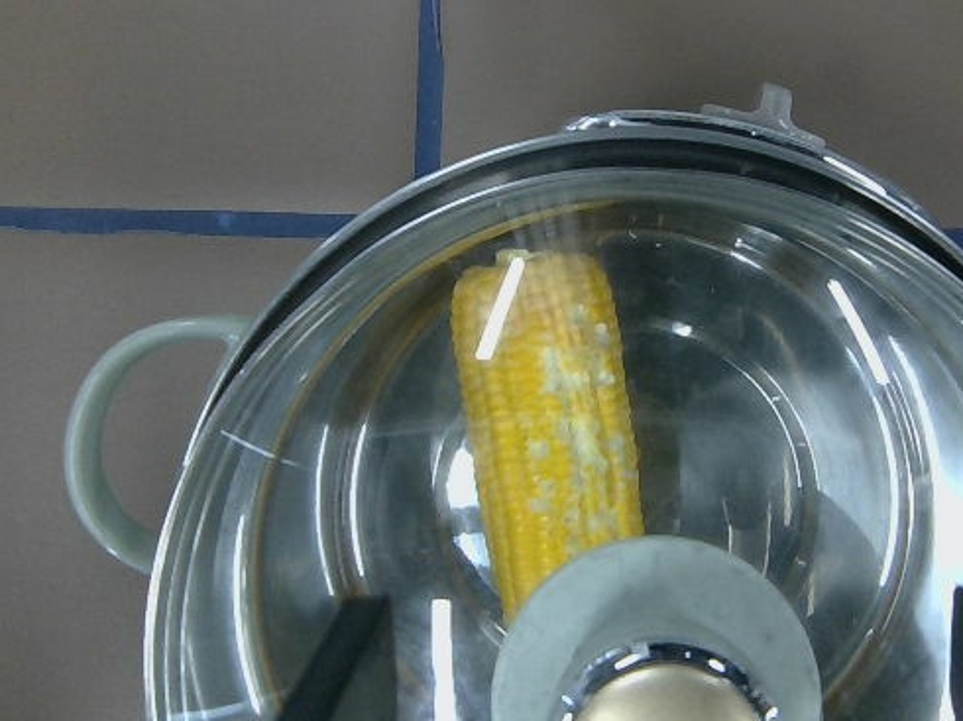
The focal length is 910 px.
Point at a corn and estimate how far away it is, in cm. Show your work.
Pixel: (539, 348)
Edge pixels: (471, 442), (630, 416)
Size in pixels = sqrt((630 - 471)^2 + (442 - 416)^2) = 161 px
Actual size ≈ 4.8 cm
Distance from the camera = focal length * actual size / size in pixels = 910 * 4.8 / 161 = 27.1 cm
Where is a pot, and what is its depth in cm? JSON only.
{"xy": [857, 446], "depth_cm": 30.4}
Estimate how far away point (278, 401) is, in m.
0.235
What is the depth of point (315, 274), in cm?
22.5
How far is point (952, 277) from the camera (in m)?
0.228
